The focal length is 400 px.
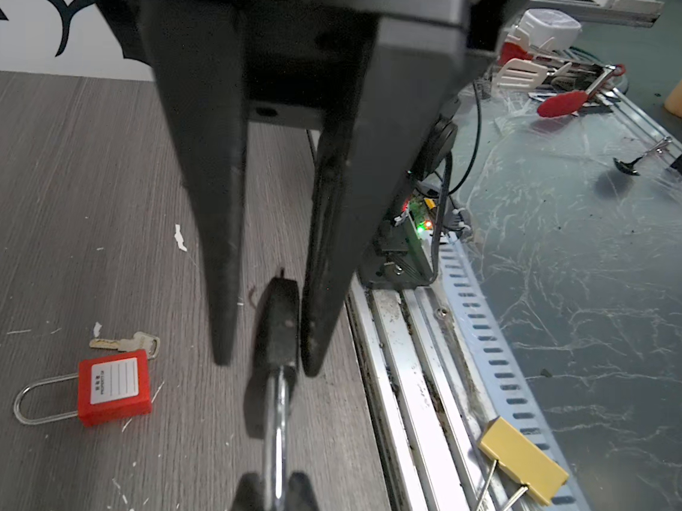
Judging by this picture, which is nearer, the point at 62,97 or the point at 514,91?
the point at 62,97

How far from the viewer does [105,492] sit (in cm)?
22.6

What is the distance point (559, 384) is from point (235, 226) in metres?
0.359

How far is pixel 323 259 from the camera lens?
0.101m

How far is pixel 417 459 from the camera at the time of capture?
0.300 metres

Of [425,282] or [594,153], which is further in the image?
[594,153]

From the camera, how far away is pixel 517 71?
0.732 metres

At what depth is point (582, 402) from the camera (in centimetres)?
36.3

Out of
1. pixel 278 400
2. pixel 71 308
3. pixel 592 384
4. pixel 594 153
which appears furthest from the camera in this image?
pixel 594 153

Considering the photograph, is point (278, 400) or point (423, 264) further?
point (423, 264)

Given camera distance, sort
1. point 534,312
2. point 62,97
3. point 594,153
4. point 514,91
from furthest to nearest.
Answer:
point 514,91 > point 594,153 > point 62,97 > point 534,312

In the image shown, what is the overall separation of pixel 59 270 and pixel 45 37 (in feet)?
1.336

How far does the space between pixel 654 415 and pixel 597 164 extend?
359 mm

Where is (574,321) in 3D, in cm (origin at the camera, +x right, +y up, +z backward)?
(21.3, -5.9, -42.0)

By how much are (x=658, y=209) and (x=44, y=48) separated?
850 millimetres

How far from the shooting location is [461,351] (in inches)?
14.39

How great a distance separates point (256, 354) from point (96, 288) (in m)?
0.287

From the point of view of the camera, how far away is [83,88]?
1.598 feet

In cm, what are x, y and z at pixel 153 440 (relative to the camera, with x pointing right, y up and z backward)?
(-12.7, -11.8, -25.3)

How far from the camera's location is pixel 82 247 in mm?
334

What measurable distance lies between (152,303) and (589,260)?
45.1 centimetres

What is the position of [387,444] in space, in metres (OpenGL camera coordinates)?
(0.033, -0.134, -0.311)

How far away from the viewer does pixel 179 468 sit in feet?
0.811
